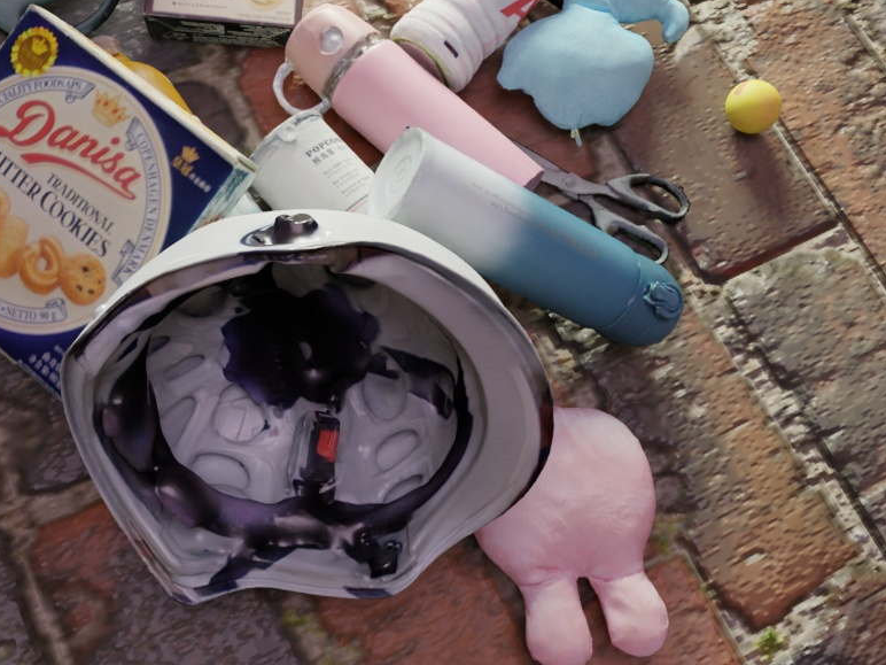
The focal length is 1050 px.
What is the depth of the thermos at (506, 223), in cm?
67.5
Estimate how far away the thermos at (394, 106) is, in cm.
74.4
